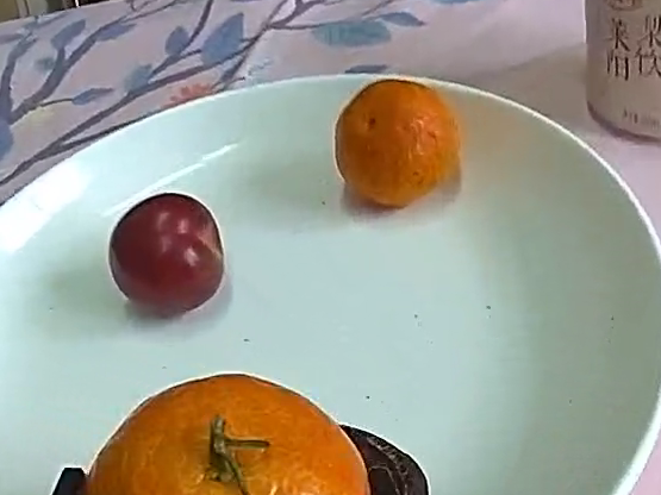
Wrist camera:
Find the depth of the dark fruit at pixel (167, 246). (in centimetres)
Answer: 23.9 centimetres
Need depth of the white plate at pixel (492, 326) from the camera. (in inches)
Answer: 8.7 inches
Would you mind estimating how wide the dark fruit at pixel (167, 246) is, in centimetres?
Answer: 3.9 centimetres
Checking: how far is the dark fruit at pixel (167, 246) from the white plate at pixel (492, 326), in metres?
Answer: 0.108 metres
